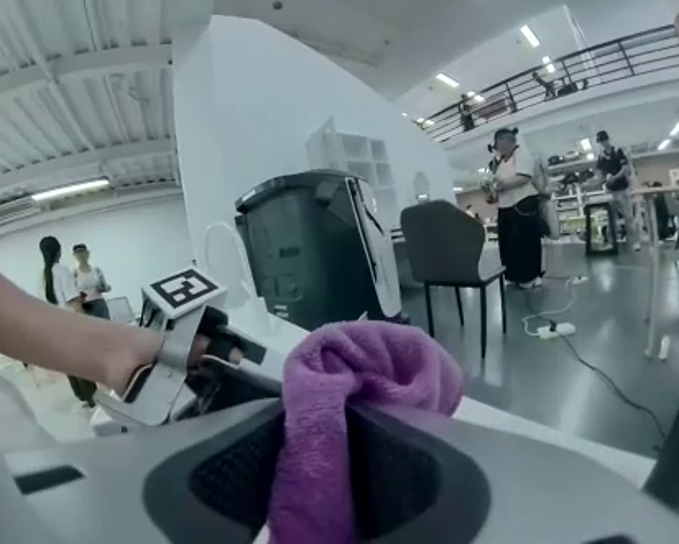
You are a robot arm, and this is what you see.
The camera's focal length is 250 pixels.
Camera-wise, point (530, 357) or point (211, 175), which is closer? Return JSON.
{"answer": "point (530, 357)"}

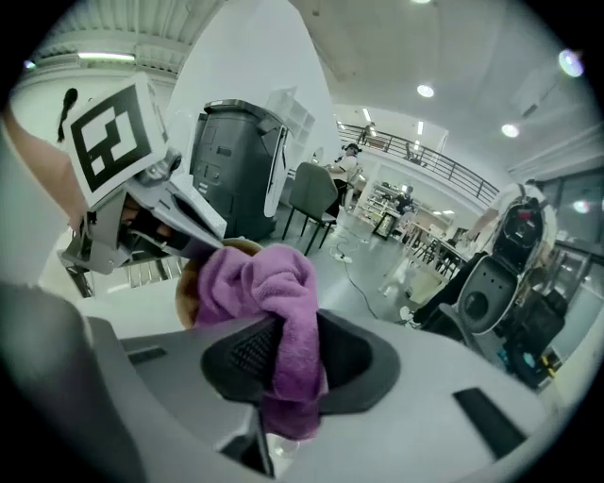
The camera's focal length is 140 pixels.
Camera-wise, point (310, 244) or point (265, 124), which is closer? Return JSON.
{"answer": "point (265, 124)"}

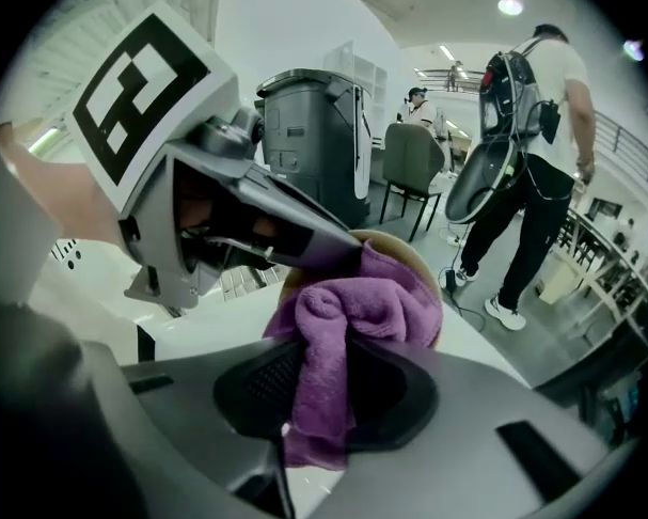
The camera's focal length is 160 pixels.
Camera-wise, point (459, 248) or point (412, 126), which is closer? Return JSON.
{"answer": "point (412, 126)"}

